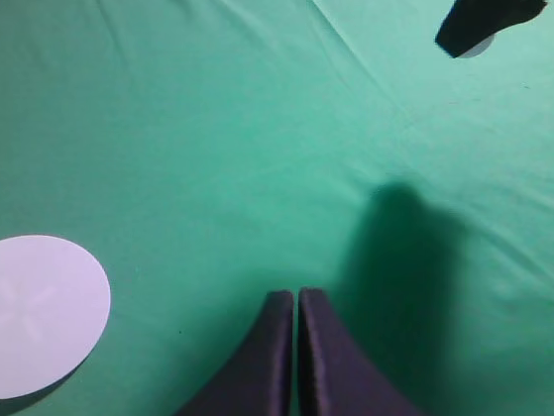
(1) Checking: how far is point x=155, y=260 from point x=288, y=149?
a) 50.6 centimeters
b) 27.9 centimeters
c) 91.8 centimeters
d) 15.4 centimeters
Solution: d)
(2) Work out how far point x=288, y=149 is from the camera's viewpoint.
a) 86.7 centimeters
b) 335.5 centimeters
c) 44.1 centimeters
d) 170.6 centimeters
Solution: c)
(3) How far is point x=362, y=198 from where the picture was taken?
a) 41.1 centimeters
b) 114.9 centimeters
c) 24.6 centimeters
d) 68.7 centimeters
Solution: a)
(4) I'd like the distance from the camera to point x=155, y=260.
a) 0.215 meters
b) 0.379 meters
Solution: b)
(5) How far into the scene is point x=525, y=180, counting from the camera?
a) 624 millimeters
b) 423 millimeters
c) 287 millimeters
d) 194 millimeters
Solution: b)
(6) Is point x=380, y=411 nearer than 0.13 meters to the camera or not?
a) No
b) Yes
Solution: b)
